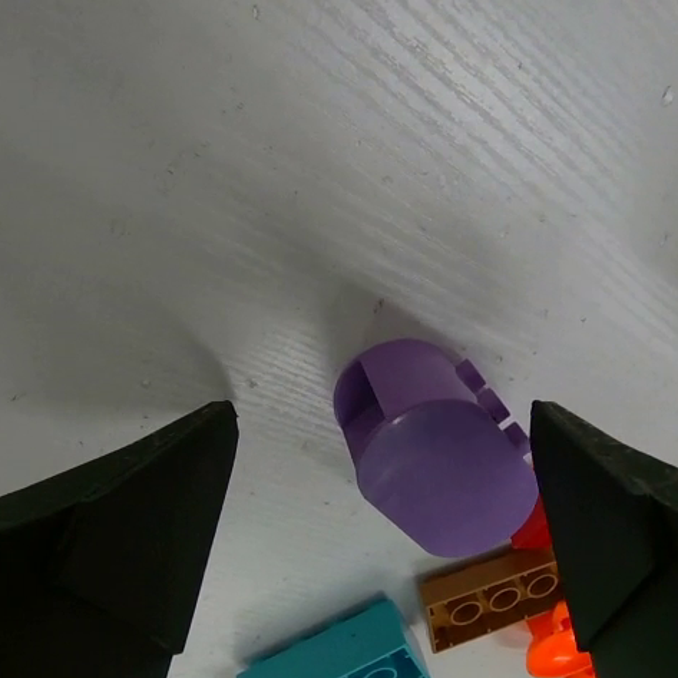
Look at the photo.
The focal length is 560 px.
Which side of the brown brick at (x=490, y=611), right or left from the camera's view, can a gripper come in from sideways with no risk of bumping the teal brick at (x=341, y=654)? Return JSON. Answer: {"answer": "right"}
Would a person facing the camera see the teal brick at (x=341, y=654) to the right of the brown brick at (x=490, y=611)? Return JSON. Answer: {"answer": "yes"}
